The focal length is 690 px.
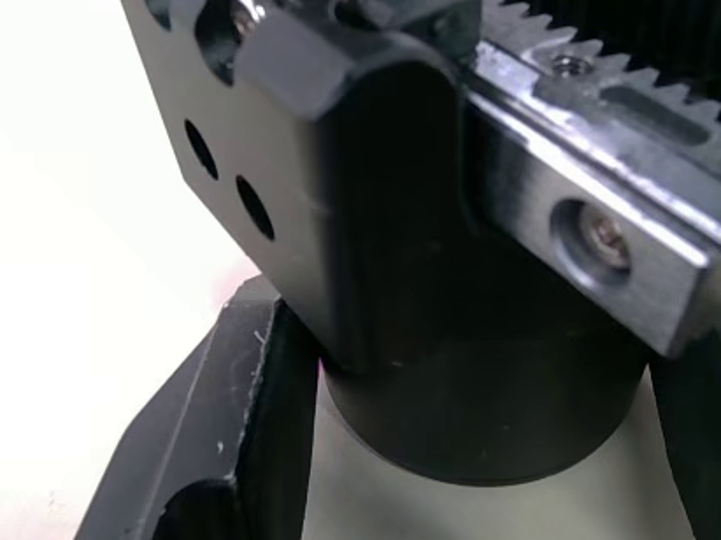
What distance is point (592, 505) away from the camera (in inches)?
3.55

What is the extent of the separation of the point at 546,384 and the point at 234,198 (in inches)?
1.49

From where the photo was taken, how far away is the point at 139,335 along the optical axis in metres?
0.112

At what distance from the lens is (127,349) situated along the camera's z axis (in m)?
0.111

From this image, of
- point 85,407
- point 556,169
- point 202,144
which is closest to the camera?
point 556,169

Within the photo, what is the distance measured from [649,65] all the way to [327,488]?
67 millimetres

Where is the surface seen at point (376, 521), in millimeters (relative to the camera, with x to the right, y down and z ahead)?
(2, 32, 93)

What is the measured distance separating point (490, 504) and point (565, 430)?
1.7 cm

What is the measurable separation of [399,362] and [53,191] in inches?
3.74

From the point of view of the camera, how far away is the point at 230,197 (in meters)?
0.070

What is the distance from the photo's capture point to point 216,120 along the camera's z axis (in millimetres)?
63

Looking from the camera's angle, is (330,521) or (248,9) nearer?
(248,9)

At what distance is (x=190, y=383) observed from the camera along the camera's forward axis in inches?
2.73

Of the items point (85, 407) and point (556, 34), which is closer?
point (556, 34)

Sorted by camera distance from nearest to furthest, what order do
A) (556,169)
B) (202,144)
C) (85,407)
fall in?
(556,169)
(202,144)
(85,407)

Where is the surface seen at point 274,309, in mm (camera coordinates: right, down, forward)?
(-9, 4, 76)

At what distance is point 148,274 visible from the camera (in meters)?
0.120

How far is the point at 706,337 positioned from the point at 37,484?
86 millimetres

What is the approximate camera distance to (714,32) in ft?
0.190

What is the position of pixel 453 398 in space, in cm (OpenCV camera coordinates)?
(1.0, 1.4, 7.7)

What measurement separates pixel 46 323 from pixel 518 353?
0.080 m

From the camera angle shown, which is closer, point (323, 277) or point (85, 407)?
point (323, 277)

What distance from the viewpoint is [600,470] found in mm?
92
